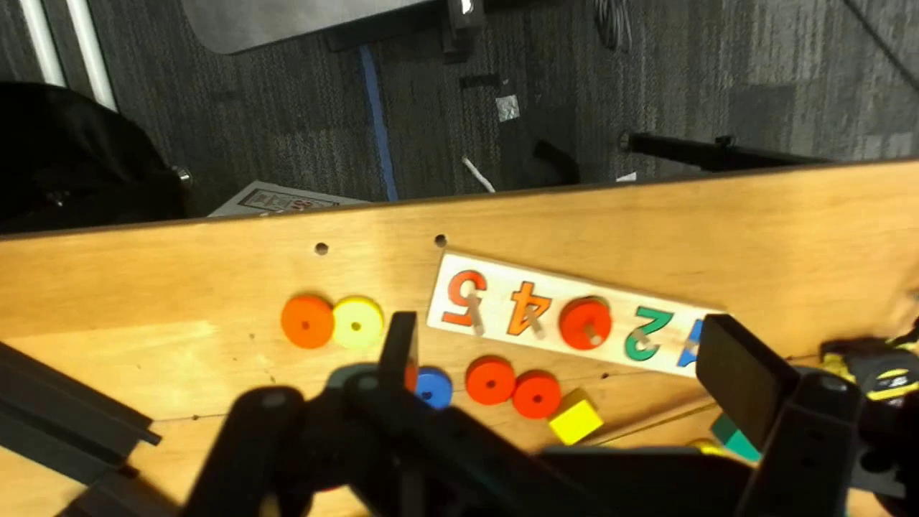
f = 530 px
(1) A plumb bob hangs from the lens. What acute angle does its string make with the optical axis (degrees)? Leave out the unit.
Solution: 18
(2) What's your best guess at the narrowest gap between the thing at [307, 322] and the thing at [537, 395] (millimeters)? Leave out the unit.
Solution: 138
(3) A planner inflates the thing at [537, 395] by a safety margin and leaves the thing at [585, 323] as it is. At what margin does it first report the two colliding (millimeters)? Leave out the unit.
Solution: 31
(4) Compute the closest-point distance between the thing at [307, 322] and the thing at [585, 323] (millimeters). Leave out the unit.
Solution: 155
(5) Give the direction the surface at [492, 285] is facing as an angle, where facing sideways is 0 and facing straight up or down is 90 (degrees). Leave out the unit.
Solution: 89
